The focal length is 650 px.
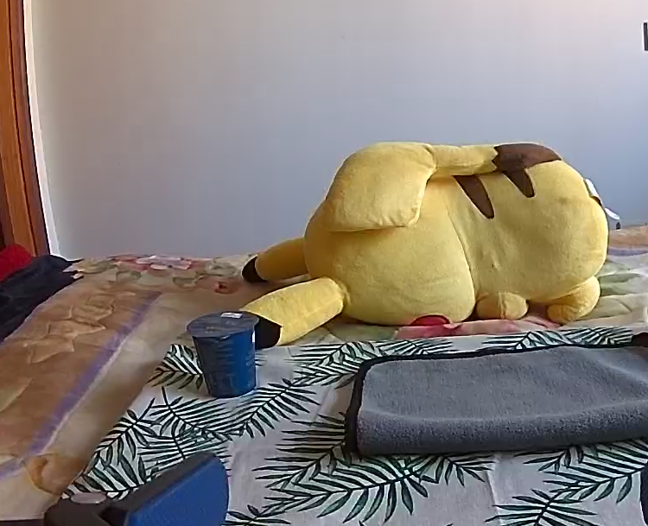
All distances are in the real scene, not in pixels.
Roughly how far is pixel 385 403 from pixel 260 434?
10.6 centimetres

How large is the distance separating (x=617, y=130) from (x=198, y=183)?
1197 millimetres

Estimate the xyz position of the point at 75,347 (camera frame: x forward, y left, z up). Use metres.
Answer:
(0.708, 0.292, -0.092)

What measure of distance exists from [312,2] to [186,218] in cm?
71.1

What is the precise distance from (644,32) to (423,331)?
4.373 feet

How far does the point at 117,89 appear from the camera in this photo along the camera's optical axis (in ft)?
5.88

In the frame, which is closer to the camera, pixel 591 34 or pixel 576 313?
pixel 576 313

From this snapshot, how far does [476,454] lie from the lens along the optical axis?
0.45 m

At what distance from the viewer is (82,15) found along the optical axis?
1743 mm

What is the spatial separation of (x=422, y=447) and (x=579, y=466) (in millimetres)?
115

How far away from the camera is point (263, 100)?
1.75 m

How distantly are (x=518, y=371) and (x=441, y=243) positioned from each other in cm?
23.0

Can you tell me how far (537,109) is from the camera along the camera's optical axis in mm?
1656

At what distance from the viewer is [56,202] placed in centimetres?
191.5

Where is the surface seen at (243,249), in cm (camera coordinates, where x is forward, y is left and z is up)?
(188.0, 23.7, 4.1)

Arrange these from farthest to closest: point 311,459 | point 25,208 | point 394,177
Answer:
point 25,208 → point 394,177 → point 311,459

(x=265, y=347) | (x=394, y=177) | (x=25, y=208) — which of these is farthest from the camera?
(x=25, y=208)

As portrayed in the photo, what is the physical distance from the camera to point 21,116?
5.732 feet

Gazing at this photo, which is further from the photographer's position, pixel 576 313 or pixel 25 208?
pixel 25 208

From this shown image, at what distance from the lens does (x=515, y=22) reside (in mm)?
1605

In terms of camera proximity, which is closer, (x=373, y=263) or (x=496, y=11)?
(x=373, y=263)

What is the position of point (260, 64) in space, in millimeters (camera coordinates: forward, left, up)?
(1725, 188, 547)

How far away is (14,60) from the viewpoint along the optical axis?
5.566 feet
